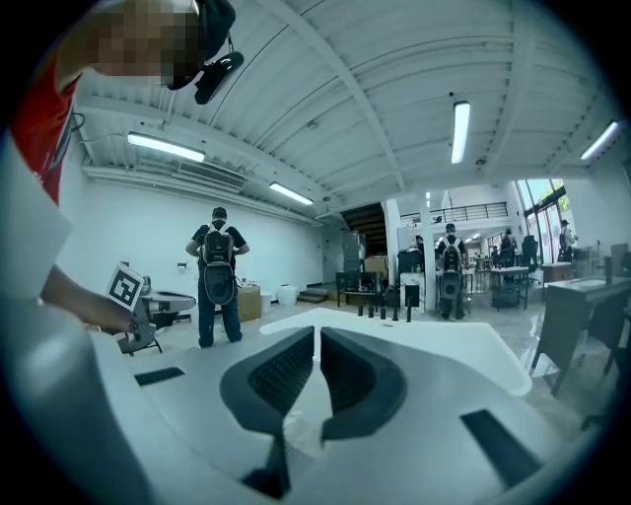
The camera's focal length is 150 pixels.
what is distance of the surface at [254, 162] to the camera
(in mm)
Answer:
about 2288 mm
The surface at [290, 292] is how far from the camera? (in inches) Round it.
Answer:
about 151 in
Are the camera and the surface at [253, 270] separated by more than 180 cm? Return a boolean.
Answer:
true
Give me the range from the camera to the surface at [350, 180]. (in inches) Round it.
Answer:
about 121 in
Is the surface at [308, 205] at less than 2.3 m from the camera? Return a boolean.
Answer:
false
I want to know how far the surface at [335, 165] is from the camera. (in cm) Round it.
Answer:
about 256 cm
